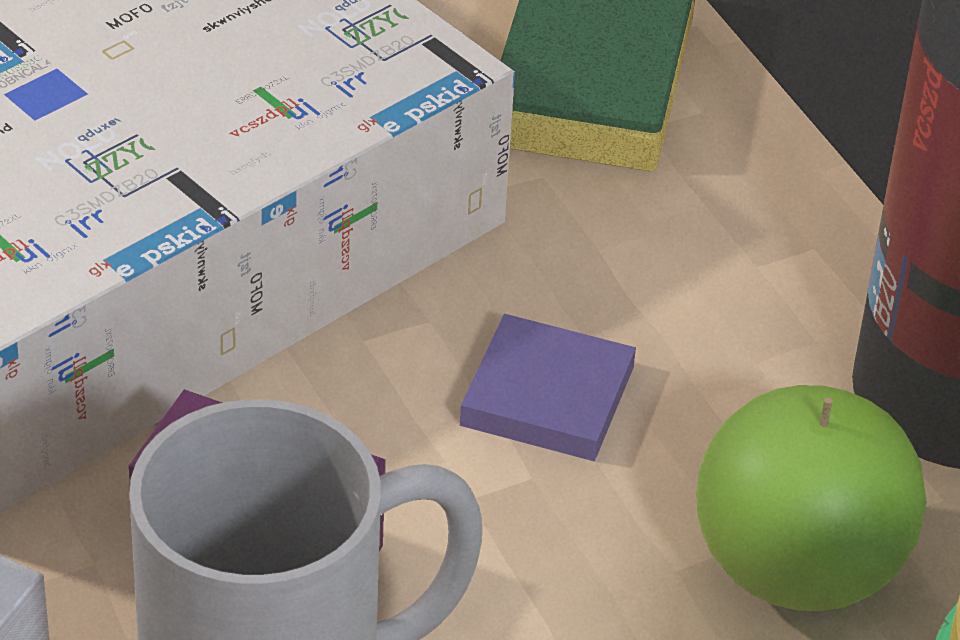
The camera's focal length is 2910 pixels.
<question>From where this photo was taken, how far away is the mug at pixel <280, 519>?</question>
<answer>About 33.3 inches from the camera.</answer>
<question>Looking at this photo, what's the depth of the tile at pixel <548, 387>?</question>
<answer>About 37.9 inches from the camera.</answer>
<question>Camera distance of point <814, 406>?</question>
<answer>34.8 inches or so.</answer>
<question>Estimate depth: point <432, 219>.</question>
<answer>39.4 inches.</answer>
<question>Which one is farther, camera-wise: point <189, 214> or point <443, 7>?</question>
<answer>Point <443, 7> is farther.</answer>
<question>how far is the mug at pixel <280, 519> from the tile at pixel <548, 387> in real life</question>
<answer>They're about 5.8 inches apart.</answer>
